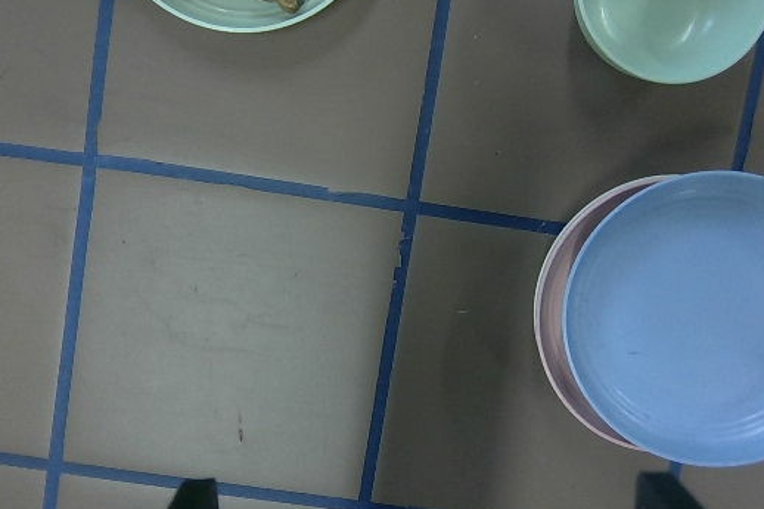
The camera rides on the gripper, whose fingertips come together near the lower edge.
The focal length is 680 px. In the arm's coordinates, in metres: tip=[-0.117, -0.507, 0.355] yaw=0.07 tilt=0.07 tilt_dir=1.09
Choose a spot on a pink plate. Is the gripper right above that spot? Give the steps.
Pink plate: at (553, 273)
Spot straight below the gripper: (372, 296)
Offset right in the image ~ 0.133 m
Offset up in the image ~ 0.016 m
Image right, in the arm's axes = (cos(yaw), sin(yaw)) = (cos(0.07), sin(0.07)) = (0.998, 0.070)
Image up, in the arm's axes = (-sin(yaw), cos(yaw)) = (-0.070, 0.998)
Move = offset right * image right + offset up * image up = 0.133 * (0.998, 0.070) + 0.016 * (-0.070, 0.998) = (0.132, 0.025) m
Target = tip + move = (-0.117, -0.507) + (0.132, 0.025) = (0.015, -0.482) m
Length of the move = sqrt(0.132**2 + 0.025**2) = 0.134 m
Lined up (within 0.02 m)? 0.134 >= 0.02, so no
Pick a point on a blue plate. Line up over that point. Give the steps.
Blue plate: at (701, 303)
Spot straight below the gripper: (372, 296)
Offset right in the image ~ 0.225 m
Offset up in the image ~ -0.004 m
Image right, in the arm's axes = (cos(yaw), sin(yaw)) = (cos(0.07), sin(0.07)) = (0.998, 0.070)
Image up, in the arm's axes = (-sin(yaw), cos(yaw)) = (-0.070, 0.998)
Move = offset right * image right + offset up * image up = 0.225 * (0.998, 0.070) + (-0.004) * (-0.070, 0.998) = (0.225, 0.012) m
Target = tip + move = (-0.117, -0.507) + (0.225, 0.012) = (0.108, -0.495) m
Length of the move = sqrt(0.225**2 + 0.012**2) = 0.225 m
Lined up already (within 0.02 m)? 0.225 >= 0.02, so no
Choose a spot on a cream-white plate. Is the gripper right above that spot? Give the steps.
Cream-white plate: at (226, 8)
Spot straight below the gripper: (372, 296)
Offset right in the image ~ -0.101 m
Offset up in the image ~ 0.215 m
Image right, in the arm's axes = (cos(yaw), sin(yaw)) = (cos(0.07), sin(0.07)) = (0.998, 0.070)
Image up, in the arm's axes = (-sin(yaw), cos(yaw)) = (-0.070, 0.998)
Move = offset right * image right + offset up * image up = -0.101 * (0.998, 0.070) + 0.215 * (-0.070, 0.998) = (-0.116, 0.207) m
Target = tip + move = (-0.117, -0.507) + (-0.116, 0.207) = (-0.233, -0.300) m
Length of the move = sqrt((-0.116)**2 + 0.207**2) = 0.237 m
Lined up (within 0.02 m)? 0.237 >= 0.02, so no
